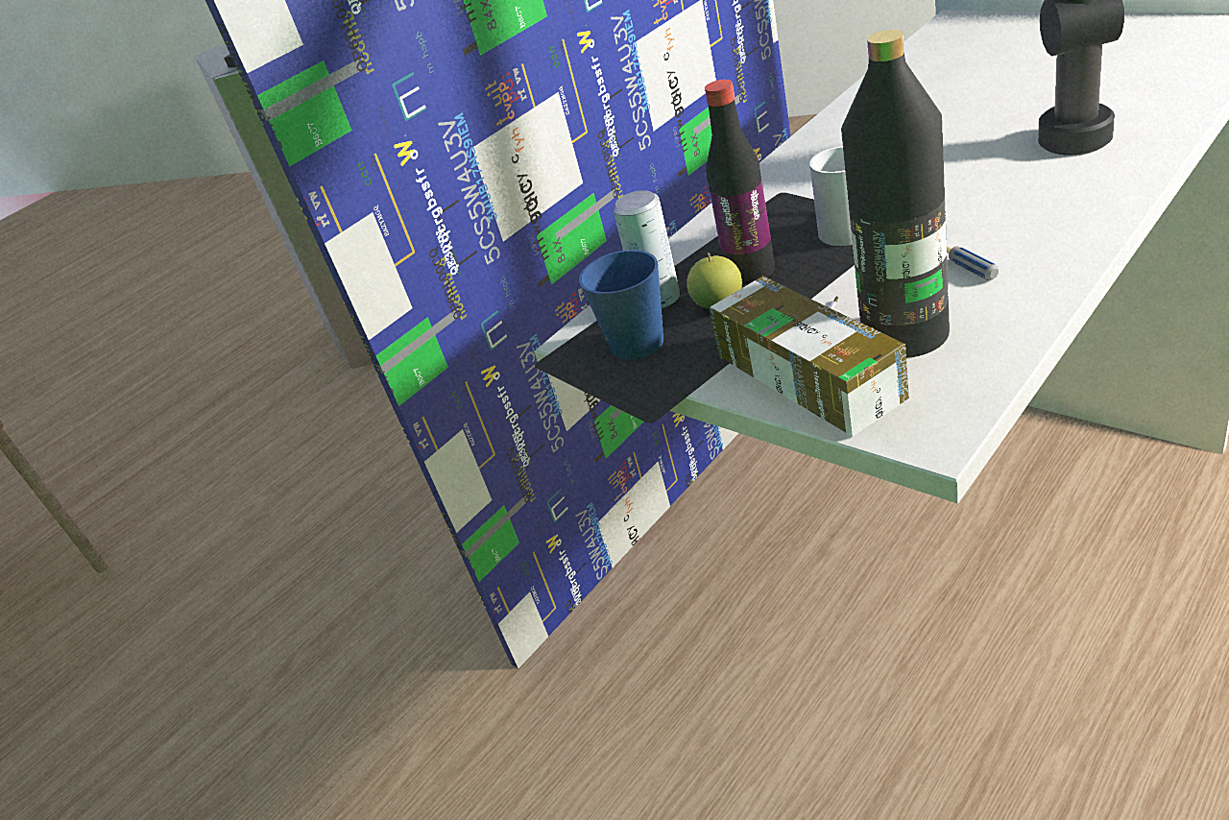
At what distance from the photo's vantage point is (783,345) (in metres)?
0.972

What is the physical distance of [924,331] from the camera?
100.2cm

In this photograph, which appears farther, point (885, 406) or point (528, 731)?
point (528, 731)

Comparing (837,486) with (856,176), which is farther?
(837,486)

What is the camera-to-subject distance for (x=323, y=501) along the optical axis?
243.0 centimetres

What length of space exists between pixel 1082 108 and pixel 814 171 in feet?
1.160

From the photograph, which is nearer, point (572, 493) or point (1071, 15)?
point (1071, 15)

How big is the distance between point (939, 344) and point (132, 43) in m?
4.100

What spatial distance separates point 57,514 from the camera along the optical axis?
2296mm

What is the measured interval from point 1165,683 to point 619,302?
1.126 metres

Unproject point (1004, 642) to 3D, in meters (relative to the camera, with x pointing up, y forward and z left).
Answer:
(-0.390, 1.698, -0.653)

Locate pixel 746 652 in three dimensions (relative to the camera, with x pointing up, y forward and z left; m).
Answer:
(-0.431, 1.803, -0.235)

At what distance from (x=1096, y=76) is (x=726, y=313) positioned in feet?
1.892

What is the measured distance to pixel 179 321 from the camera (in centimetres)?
338.3

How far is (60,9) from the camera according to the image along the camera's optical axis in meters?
4.105

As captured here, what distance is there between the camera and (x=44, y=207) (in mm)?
4628

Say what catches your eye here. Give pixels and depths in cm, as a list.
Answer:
- cup (628, 307): 107.5 cm
- can (647, 237): 113.3 cm

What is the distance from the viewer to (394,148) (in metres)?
1.394
